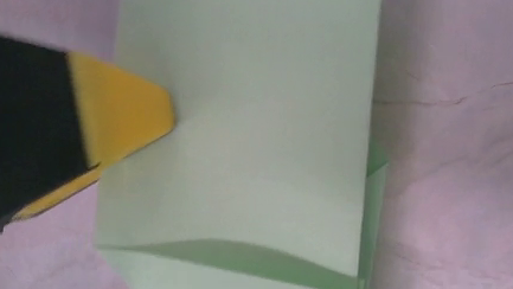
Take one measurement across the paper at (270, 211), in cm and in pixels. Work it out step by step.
Real size ~ 10.2 cm
Edge pixels: (100, 192), (376, 223)
Apparent size = sqrt((376 - 100)**2 + (223 - 192)**2) = 278 px
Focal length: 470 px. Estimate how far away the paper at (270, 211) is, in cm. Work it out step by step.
Distance = focal length * real size / apparent size = 470 * 10.2 / 278 = 17.2 cm
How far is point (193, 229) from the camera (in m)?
0.169
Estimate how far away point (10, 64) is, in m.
0.133
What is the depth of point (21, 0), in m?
0.307
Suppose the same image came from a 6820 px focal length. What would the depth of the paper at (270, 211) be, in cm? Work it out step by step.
Distance = focal length * real size / apparent size = 6820 * 10.2 / 278 = 250.2 cm
